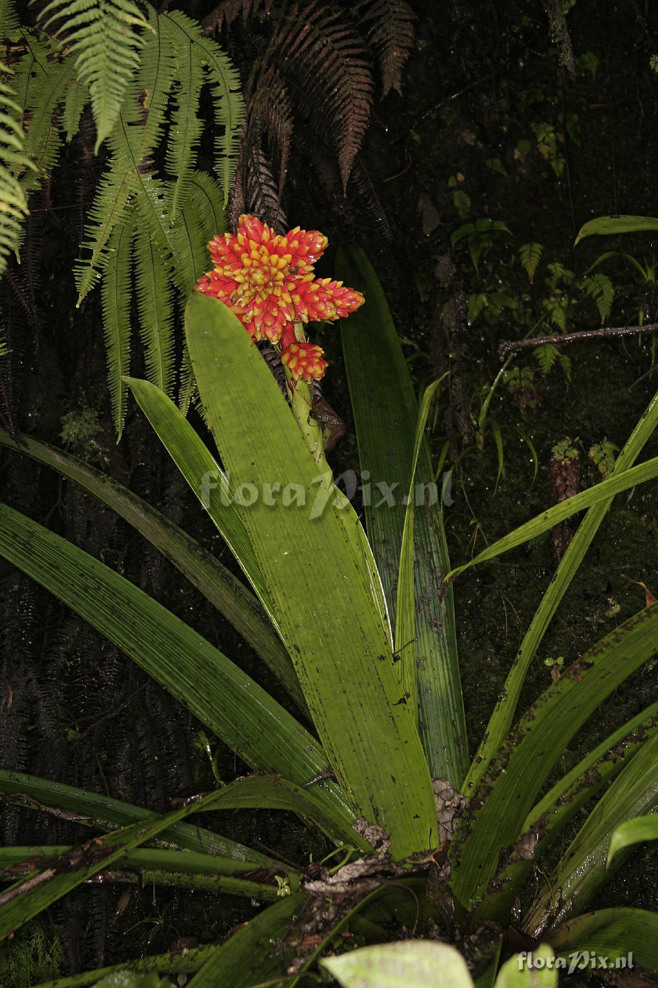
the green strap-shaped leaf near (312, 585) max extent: 45.0 cm.
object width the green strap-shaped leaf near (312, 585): 7.2 cm.
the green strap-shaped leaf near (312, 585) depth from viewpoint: 57.4 cm.
